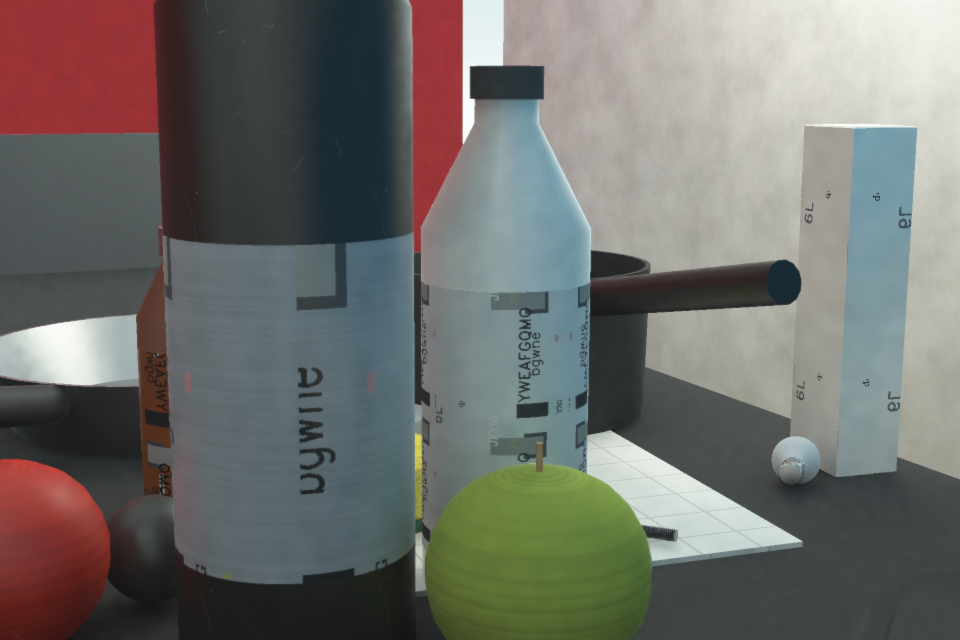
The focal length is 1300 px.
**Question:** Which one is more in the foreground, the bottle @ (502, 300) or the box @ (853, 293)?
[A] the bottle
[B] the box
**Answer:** [A]

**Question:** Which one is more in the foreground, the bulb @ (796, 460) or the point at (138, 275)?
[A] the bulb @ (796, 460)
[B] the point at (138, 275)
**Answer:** [A]

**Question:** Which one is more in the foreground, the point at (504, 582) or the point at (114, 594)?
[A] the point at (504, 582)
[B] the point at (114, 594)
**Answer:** [A]

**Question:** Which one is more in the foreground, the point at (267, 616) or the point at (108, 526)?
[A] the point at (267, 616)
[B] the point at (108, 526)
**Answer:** [A]

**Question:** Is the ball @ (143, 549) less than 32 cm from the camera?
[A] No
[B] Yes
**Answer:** [A]

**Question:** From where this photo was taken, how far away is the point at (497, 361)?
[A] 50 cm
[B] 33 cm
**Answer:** [A]

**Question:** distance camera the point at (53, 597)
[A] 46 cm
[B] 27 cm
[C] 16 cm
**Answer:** [A]

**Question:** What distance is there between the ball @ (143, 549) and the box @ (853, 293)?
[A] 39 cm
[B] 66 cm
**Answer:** [A]

